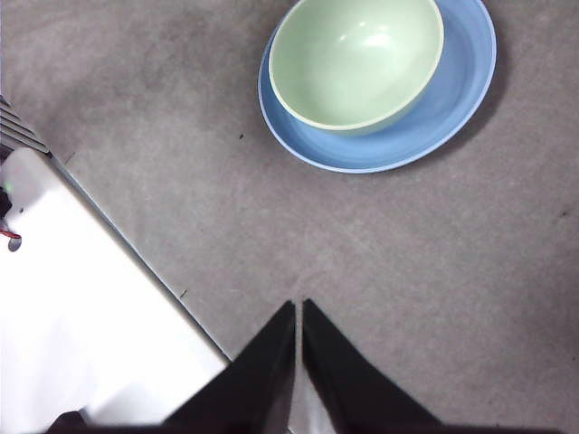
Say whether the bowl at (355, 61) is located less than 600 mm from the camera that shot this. Yes
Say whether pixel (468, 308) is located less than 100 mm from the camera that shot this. No
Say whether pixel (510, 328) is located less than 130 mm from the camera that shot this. No
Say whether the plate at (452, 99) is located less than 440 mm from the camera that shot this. Yes
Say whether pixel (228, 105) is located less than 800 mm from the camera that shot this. Yes
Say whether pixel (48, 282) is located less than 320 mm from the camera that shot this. No
